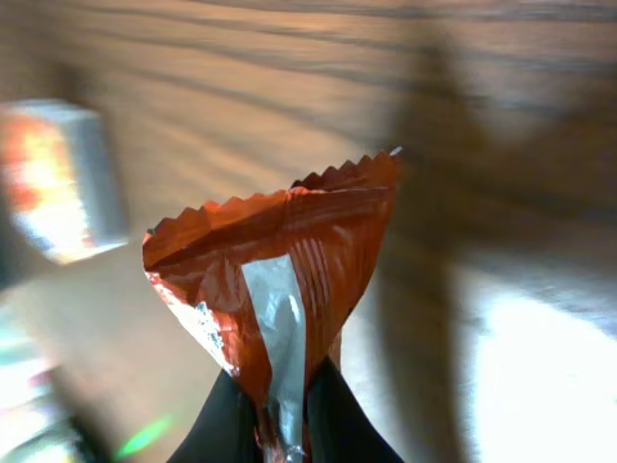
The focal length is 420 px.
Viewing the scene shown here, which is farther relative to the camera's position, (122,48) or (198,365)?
(198,365)

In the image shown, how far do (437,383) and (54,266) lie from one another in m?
0.342

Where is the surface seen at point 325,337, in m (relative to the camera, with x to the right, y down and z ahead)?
(0.003, 0.019, 0.075)

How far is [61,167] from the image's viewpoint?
0.173 meters

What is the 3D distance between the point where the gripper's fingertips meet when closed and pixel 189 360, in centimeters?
14.3

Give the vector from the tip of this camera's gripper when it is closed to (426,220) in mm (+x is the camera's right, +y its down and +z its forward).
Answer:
(36, -37, 4)

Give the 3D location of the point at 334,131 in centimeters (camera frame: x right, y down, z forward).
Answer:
(0.6, -2.5, 10.5)

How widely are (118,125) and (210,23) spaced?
0.258 feet

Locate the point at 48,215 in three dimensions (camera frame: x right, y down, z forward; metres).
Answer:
(-0.126, -0.008, 0.191)

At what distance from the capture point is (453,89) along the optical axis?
84mm

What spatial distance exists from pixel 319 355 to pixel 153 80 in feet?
0.392

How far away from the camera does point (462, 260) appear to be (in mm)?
97

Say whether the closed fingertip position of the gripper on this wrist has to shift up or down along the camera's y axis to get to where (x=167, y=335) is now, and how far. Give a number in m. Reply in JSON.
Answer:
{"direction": "down", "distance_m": 0.024}

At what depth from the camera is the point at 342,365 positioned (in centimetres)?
13.8

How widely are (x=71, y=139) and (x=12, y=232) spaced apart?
1.044 ft

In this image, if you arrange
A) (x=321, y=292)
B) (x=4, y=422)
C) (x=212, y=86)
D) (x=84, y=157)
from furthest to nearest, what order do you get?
(x=4, y=422) → (x=84, y=157) → (x=212, y=86) → (x=321, y=292)

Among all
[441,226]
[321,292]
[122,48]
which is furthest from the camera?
[122,48]

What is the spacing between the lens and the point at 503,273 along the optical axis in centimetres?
9.2

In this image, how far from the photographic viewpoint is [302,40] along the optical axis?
0.101m

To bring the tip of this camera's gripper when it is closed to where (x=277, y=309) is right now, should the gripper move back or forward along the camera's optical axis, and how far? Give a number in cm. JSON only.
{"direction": "back", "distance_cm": 2.1}

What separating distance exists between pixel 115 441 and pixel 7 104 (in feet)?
1.210

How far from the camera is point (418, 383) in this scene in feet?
0.393

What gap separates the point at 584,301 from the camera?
0.084 meters

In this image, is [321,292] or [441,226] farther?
[441,226]

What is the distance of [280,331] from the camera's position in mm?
73

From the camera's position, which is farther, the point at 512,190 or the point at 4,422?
the point at 4,422
